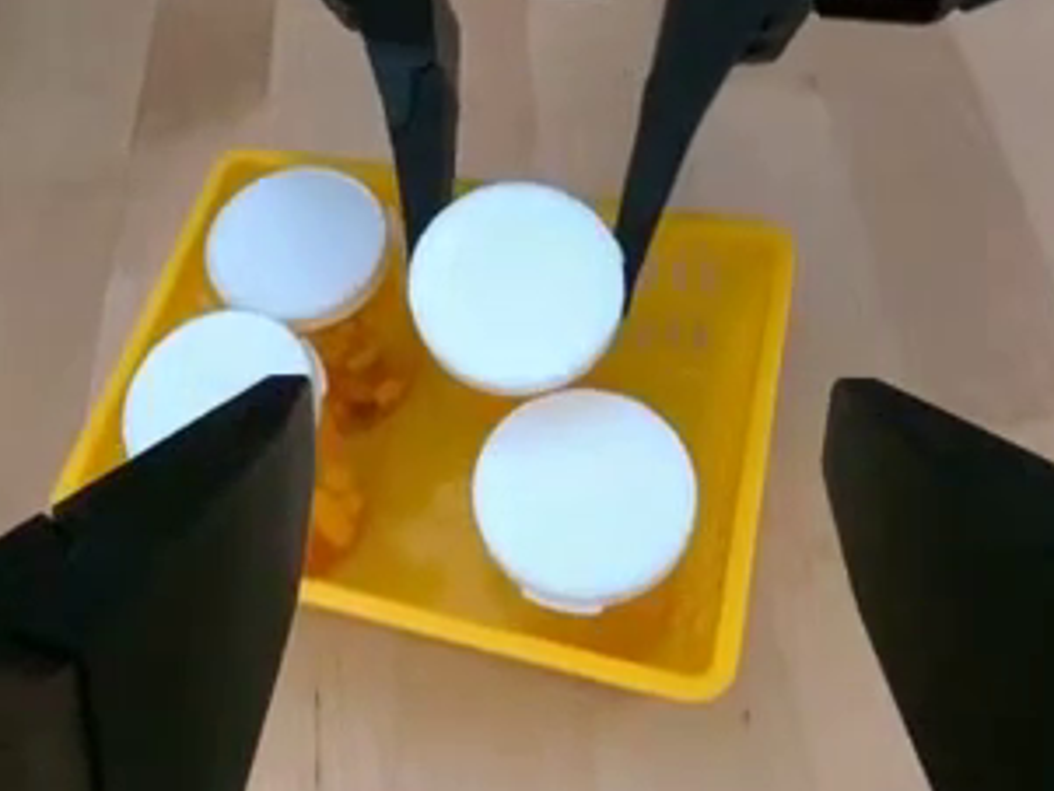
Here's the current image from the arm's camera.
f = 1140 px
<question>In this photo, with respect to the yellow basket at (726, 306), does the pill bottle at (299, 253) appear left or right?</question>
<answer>left</answer>
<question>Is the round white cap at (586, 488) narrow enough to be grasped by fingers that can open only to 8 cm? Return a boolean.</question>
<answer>true</answer>
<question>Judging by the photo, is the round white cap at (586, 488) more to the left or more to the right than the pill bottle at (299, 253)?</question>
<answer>right</answer>
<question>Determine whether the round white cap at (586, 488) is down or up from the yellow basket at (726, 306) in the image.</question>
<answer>down</answer>
